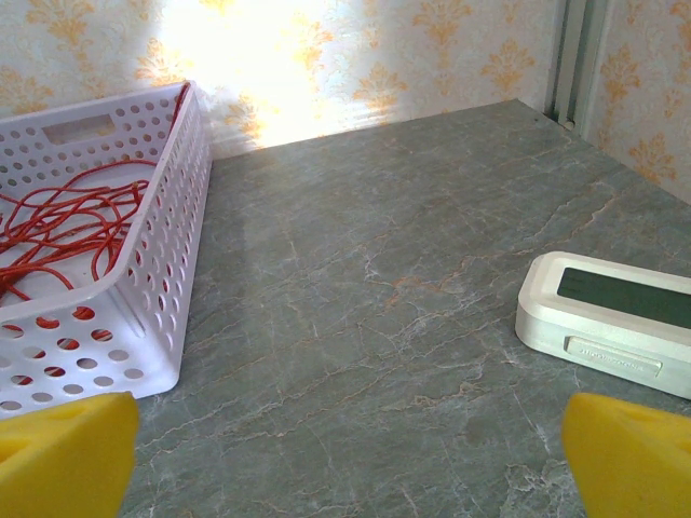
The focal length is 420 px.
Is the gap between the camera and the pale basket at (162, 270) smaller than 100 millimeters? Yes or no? No
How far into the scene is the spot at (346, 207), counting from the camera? 346 millimeters
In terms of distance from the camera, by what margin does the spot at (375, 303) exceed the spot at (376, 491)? 84 millimeters
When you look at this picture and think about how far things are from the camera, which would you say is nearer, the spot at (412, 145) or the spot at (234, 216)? The spot at (234, 216)
